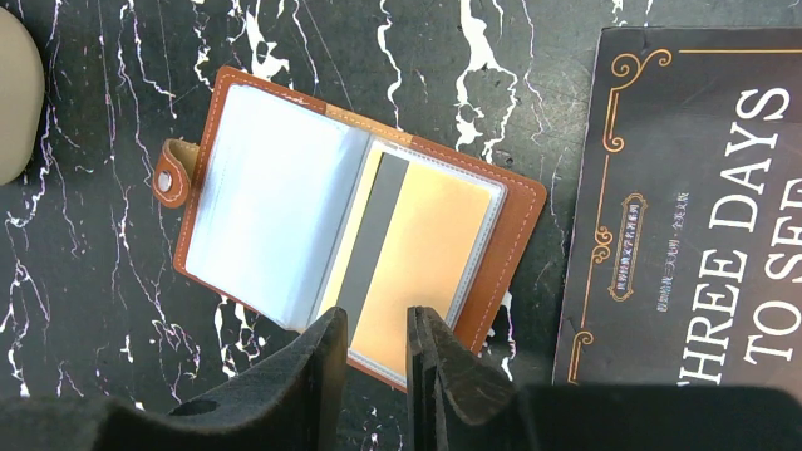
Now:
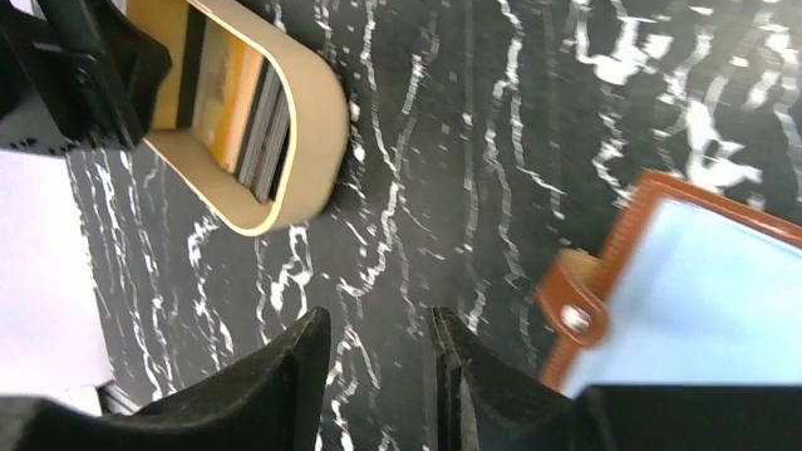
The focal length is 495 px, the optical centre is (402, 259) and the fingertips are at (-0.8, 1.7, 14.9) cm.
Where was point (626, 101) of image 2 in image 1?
[208, 16]
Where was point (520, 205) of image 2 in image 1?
[146, 112]
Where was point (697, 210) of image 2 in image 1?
[250, 90]
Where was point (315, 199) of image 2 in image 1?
out of view
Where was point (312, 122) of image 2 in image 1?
out of view
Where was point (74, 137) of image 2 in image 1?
out of view
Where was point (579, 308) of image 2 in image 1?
[168, 172]
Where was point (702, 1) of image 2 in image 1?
out of view
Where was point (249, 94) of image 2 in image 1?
out of view
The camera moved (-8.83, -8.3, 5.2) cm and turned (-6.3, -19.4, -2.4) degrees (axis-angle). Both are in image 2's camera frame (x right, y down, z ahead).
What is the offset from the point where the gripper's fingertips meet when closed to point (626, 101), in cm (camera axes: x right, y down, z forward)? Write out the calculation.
Same point in image 1: (208, 16)
Lens distortion: small
Corrected for the turn = (208, 16) rotated by (6.3, 19.4, 2.4) degrees = (390, -41)
Parallax in x = 390 - 626 = -236 px
Pixels from centre = 390 - 402 = -12 px
Depth = (focal length × move right - pixels from centre × move ahead) / parallax = (495 × (-8.83) - (-12) × 5.2) / (-236) = (-4370.85 - (-62.4)) / (-236) = -4308.45 / (-236) = 18.3 cm
Right of the camera = (x - centre x) × depth / focal length = (626 - 402) × 18.3 / 495 = 8.3 cm
Down from the camera = (y - centre y) × depth / focal length = (101 - 259) × 18.3 / 495 = -5.8 cm
From the fingertips = (right, down, depth) - fingertips = (8.3, -5.8, 18.3) - (-0.8, 1.7, 14.9) = (9.1, -7.5, 3.4) cm
If I closed now, would that point be between the fingertips? no
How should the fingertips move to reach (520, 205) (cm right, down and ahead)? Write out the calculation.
Same point in image 1: (146, 112)
Lens distortion: small
Corrected for the turn = (146, 112) rotated by (6.3, 19.4, 2.4) degrees = (334, 62)
Parallax in x = 334 - 520 = -186 px
Pixels from centre = 334 - 402 = -68 px
Depth = (focal length × move right - pixels from centre × move ahead) / parallax = (495 × (-8.83) - (-68) × 5.2) / (-186) = (-4370.85 - (-353.6)) / (-186) = -4017.25 / (-186) = 21.6 cm
Right of the camera = (x - centre x) × depth / focal length = (520 - 402) × 21.6 / 495 = 5.1 cm
Down from the camera = (y - centre y) × depth / focal length = (205 - 259) × 21.6 / 495 = -2.4 cm
From the fingertips = (right, down, depth) - fingertips = (5.1, -2.4, 21.6) - (-0.8, 1.7, 14.9) = (5.9, -4.1, 6.7) cm
If I closed now, would that point be between the fingertips? no
